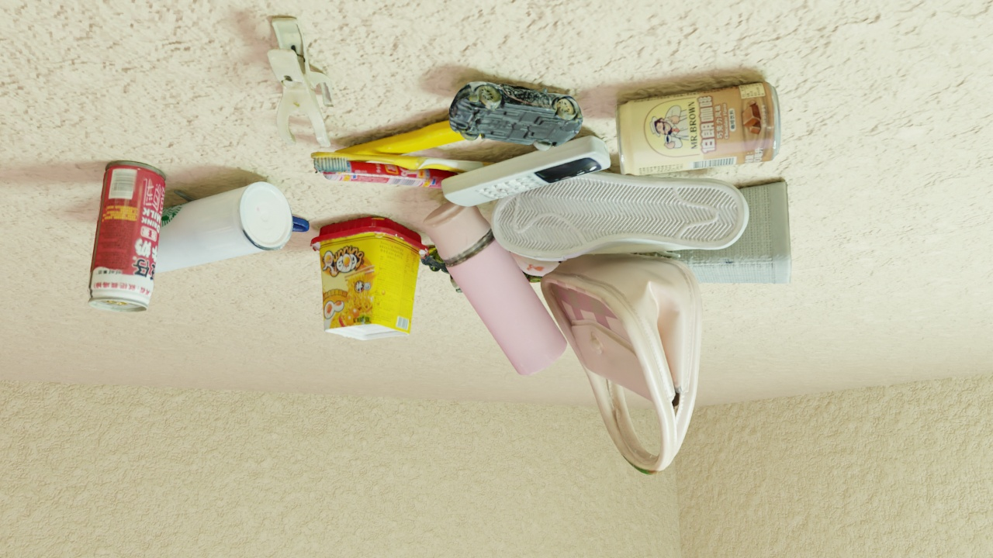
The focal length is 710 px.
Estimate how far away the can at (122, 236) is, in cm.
66.3
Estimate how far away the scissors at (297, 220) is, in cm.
80.0
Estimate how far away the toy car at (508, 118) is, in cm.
53.9
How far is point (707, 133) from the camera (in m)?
0.513
